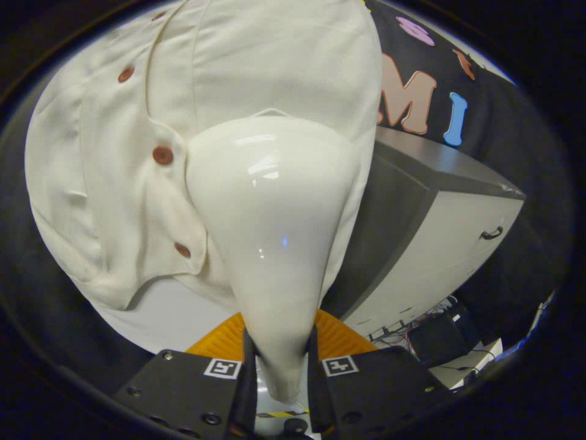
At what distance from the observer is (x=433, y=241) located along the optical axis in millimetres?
165

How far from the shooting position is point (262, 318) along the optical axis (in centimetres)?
9.4

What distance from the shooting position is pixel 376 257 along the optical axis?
0.571 feet

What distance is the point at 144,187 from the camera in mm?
109

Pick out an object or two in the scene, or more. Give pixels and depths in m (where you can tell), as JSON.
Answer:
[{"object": "cables", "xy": [407, 327]}, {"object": "shirt", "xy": [132, 183], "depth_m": 0.104}, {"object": "steamer", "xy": [273, 208], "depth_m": 0.097}, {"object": "top button", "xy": [126, 74]}]

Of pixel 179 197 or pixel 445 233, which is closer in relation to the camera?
pixel 179 197

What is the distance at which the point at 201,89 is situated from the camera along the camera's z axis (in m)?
0.090

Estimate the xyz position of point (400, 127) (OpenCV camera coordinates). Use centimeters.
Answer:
(34.6, -34.4, 51.0)

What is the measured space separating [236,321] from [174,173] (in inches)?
4.70

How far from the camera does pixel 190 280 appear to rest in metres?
0.156

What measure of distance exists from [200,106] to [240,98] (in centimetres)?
2.7

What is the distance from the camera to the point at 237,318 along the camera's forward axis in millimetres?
117

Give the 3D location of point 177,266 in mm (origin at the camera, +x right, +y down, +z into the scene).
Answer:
(-99, 45, 147)

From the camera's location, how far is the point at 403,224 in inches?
5.59

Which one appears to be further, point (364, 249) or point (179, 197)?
point (364, 249)

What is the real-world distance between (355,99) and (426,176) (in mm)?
82

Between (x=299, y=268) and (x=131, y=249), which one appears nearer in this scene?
(x=299, y=268)

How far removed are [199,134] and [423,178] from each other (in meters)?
0.154
